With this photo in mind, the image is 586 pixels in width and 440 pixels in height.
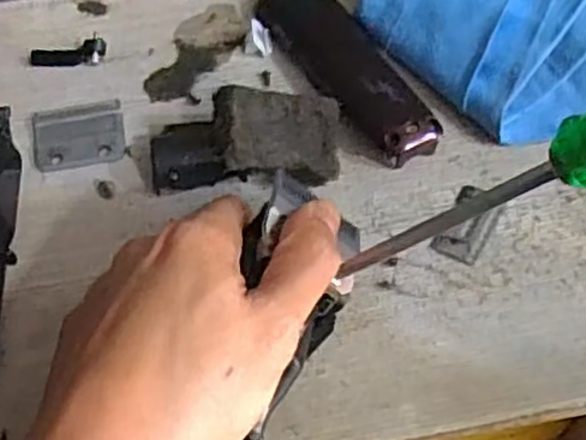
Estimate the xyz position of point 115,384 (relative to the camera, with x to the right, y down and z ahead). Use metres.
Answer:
(-0.055, 0.051, 0.244)

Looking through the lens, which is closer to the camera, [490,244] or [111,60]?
[490,244]

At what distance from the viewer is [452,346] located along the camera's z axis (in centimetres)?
33.8

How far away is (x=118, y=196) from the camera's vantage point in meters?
0.39

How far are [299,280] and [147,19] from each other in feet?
0.78

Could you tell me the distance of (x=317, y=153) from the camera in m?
0.38

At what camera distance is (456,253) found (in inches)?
14.22

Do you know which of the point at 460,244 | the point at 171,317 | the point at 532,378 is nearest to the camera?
the point at 171,317

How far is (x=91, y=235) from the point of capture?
0.38m

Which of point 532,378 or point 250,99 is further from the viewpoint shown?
point 250,99

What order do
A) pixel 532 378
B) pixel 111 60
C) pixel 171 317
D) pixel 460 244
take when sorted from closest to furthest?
pixel 171 317 → pixel 532 378 → pixel 460 244 → pixel 111 60

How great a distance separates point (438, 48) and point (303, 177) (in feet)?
0.34

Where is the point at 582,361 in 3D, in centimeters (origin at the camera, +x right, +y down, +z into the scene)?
(12.1, 5.9, 33.3)

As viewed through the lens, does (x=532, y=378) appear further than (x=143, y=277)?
Yes

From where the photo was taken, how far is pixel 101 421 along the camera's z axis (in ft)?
0.78

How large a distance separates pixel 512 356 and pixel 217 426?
145mm

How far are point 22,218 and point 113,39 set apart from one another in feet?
0.40

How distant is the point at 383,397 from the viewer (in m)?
0.33

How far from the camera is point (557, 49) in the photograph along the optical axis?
394 millimetres

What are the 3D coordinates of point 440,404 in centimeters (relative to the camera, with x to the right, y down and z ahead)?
(6.0, 7.5, 32.3)

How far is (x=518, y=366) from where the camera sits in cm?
33.2

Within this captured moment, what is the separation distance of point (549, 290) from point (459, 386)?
63mm
